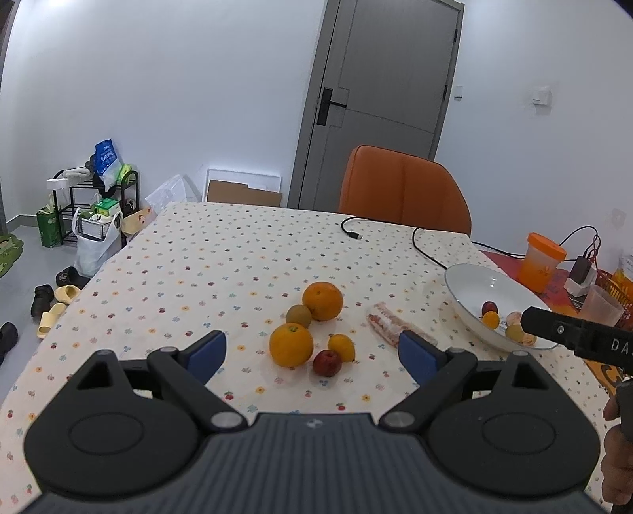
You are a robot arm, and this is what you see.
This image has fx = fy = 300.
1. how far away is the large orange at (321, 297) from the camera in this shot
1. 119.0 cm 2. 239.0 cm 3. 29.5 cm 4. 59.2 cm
3
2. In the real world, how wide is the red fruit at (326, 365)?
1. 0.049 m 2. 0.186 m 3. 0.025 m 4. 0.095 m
3
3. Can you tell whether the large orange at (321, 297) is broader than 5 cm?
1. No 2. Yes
1
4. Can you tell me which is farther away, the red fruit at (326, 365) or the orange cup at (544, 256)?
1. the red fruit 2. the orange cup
2
